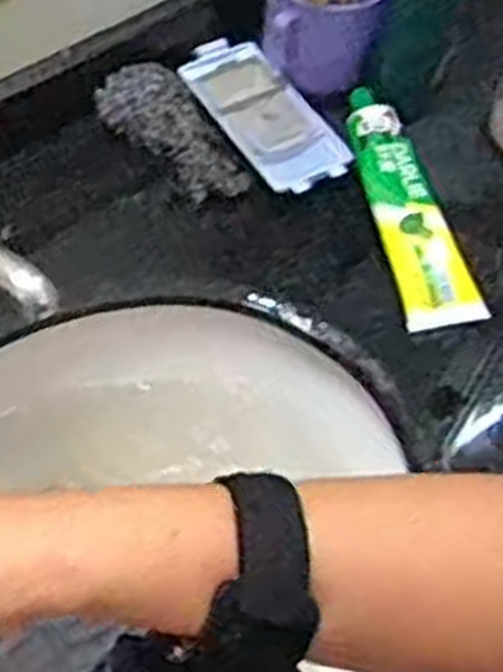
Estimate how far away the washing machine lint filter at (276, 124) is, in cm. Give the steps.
Edge pixels: (200, 46), (321, 180)
Real size ~ 13.6 cm
Apparent size = sqrt((321 - 200)**2 + (180 - 46)**2) = 181 px
Focal length ~ 1060 px
Distance = focal length * real size / apparent size = 1060 * 13.6 / 181 = 79.6 cm
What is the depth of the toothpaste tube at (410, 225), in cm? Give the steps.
Edge pixels: (352, 90), (458, 325)
Real size ~ 18.3 cm
Apparent size = sqrt((458 - 352)**2 + (325 - 90)**2) = 258 px
Distance = focal length * real size / apparent size = 1060 * 18.3 / 258 = 75.2 cm
